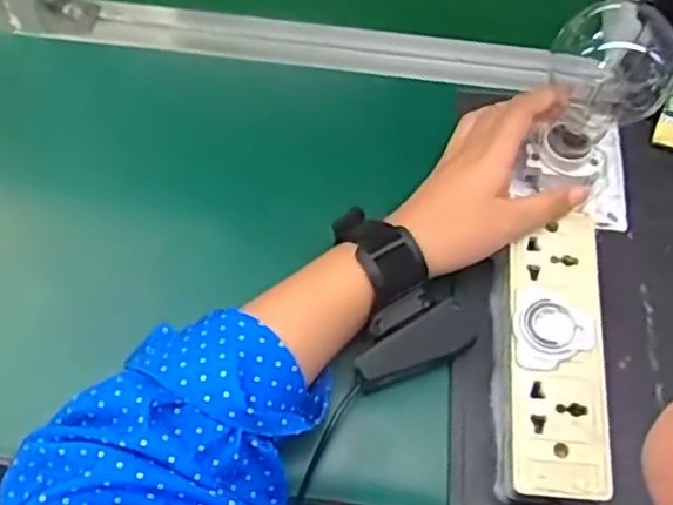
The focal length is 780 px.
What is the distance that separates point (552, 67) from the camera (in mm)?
566

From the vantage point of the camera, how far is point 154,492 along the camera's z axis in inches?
14.11

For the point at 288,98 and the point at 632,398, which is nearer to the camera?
the point at 632,398

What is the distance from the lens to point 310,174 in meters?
0.575

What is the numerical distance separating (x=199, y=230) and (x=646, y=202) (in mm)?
312

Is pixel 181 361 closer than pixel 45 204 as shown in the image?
Yes

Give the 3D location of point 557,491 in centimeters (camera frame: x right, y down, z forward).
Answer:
(11.4, 12.3, 39.9)

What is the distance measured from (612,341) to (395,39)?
266 millimetres

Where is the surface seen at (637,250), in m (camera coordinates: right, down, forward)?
(0.192, -0.001, 0.494)

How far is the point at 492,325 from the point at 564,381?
0.192ft

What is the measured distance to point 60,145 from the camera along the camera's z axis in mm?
561

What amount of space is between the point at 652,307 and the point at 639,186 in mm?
84

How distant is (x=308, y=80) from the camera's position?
559 mm

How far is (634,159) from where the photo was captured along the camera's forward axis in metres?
0.520

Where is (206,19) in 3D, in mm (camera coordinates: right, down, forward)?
(-96, -173, 576)

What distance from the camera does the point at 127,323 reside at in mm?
549

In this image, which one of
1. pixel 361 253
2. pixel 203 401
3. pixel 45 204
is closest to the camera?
pixel 203 401

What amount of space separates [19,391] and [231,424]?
0.197 meters

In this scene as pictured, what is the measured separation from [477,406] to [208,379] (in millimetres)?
160

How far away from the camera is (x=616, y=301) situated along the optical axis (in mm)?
480

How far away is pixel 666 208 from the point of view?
0.506 meters

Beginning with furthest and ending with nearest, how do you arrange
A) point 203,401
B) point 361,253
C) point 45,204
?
point 45,204
point 361,253
point 203,401

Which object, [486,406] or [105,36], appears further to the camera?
[105,36]
